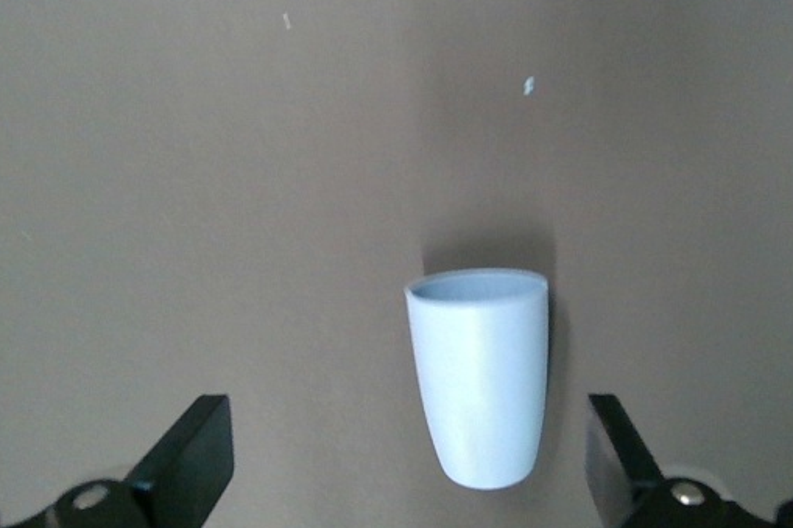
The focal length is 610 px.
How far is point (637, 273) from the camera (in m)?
0.376
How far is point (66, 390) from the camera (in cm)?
37.1
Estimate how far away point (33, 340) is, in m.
0.371
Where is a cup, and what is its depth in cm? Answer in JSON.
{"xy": [479, 373], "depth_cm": 31.6}
